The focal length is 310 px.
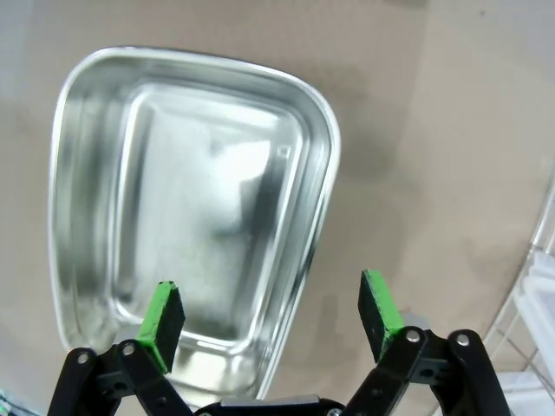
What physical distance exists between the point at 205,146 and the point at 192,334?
132mm

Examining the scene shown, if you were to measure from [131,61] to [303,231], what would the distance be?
13.1 centimetres

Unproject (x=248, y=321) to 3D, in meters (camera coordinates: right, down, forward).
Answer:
(-0.020, 0.073, 0.206)

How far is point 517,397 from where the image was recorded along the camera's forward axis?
23.1cm

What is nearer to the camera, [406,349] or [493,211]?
[406,349]

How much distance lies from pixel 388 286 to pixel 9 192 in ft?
0.968

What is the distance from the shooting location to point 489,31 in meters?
0.149

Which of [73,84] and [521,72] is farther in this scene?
[521,72]

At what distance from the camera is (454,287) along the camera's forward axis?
0.197 m

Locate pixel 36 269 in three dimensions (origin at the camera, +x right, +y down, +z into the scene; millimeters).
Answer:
(-198, 45, 204)

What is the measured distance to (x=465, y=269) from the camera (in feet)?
0.634

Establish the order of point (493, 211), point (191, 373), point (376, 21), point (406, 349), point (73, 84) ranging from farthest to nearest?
point (191, 373) > point (493, 211) > point (376, 21) > point (73, 84) > point (406, 349)

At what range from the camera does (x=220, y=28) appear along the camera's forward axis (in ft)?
0.513

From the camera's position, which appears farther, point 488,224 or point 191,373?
point 191,373

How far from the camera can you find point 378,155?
175mm

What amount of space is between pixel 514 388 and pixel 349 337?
22.4cm

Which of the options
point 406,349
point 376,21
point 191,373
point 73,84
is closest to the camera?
point 406,349

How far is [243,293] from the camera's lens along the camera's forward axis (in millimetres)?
200

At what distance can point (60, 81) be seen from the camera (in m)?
0.164

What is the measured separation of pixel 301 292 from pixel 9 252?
0.247 metres

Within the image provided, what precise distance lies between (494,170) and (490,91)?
0.052 m

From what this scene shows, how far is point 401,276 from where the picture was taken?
0.640 feet

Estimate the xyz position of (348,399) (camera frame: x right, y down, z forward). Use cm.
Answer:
(5.8, 15.4, 22.8)
